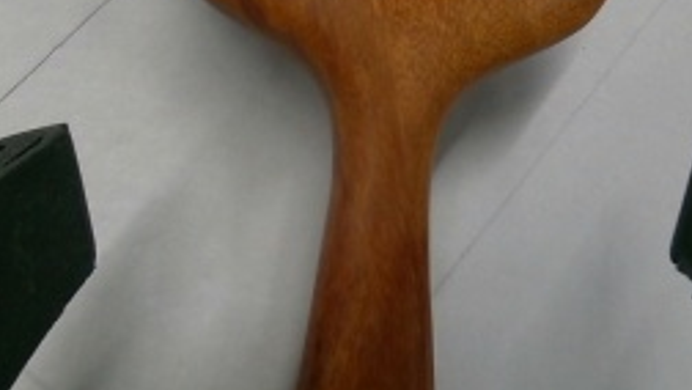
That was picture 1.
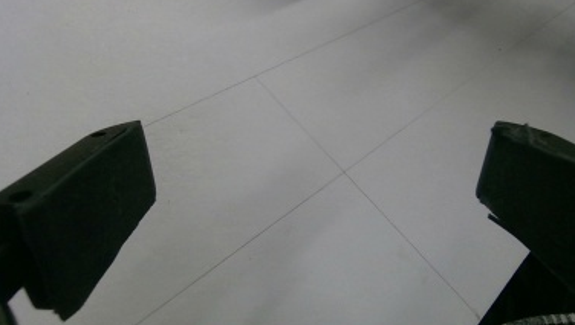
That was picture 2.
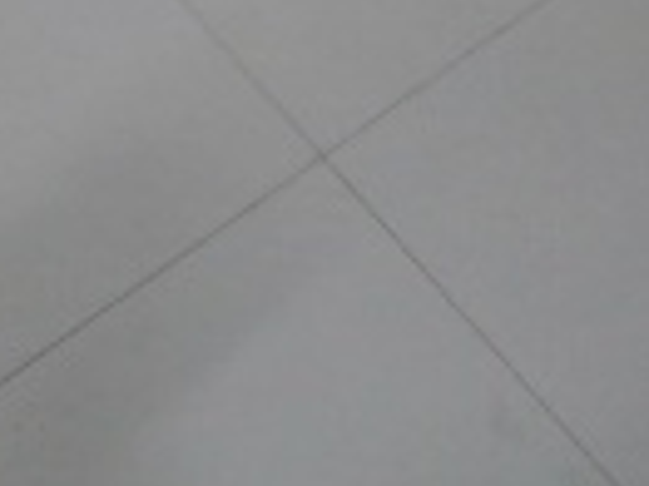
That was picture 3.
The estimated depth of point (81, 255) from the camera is 0.18 m.
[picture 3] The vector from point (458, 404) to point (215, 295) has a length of 0.05 m.
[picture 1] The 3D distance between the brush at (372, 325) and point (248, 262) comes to 0.05 m.
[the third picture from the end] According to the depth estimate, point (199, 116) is 0.12 m from the camera.
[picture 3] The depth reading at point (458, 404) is 0.20 m.
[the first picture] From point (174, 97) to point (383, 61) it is 0.06 m.
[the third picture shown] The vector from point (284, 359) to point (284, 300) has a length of 0.01 m.
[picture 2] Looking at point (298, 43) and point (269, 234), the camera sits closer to point (269, 234).
